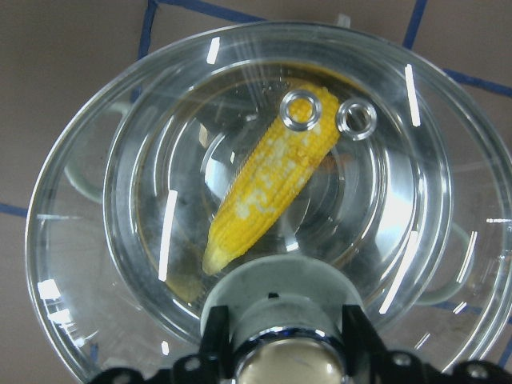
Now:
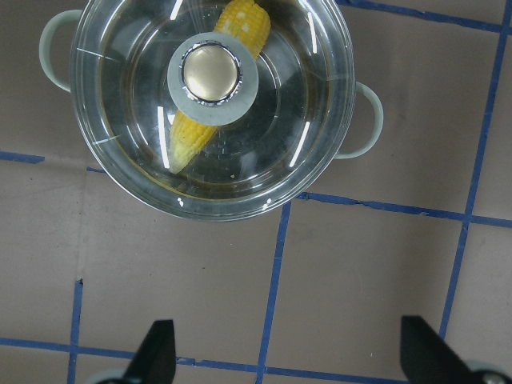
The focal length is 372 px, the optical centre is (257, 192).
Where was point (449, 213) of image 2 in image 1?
hidden
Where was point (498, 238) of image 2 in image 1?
out of view
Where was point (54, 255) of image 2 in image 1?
hidden
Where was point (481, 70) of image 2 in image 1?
out of view
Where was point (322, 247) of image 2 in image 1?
hidden
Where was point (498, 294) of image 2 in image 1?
out of view
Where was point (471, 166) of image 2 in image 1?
out of view
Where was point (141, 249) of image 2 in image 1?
hidden
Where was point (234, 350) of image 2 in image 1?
out of view
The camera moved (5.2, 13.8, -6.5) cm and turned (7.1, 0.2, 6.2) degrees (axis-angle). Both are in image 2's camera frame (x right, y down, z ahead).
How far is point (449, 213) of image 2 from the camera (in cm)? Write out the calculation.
Match in image 1: hidden, so can't triangulate
Estimated depth ≈ 48.3 cm
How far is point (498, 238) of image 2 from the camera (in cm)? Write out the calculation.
Match in image 1: out of view, so can't triangulate
Estimated depth ≈ 49.0 cm
